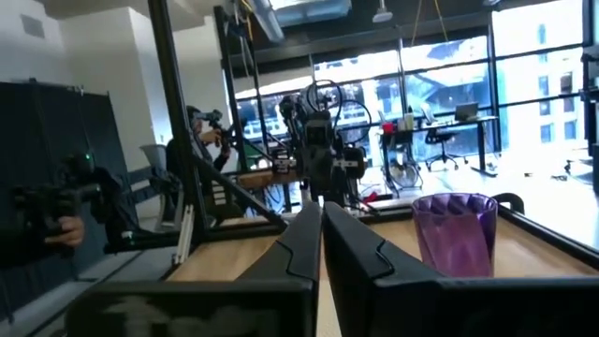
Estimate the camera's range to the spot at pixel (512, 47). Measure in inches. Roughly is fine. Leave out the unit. 172
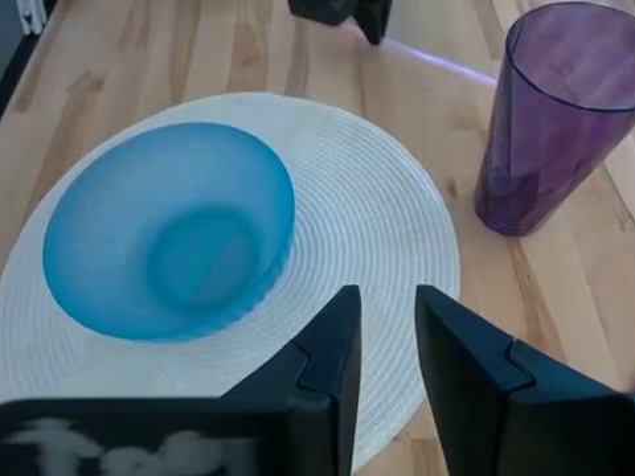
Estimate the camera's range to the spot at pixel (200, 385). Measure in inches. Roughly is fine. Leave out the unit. 12
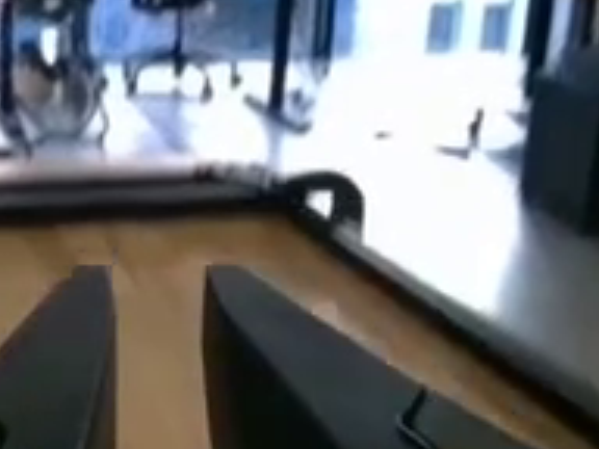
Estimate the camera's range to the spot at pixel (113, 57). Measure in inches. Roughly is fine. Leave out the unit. 187
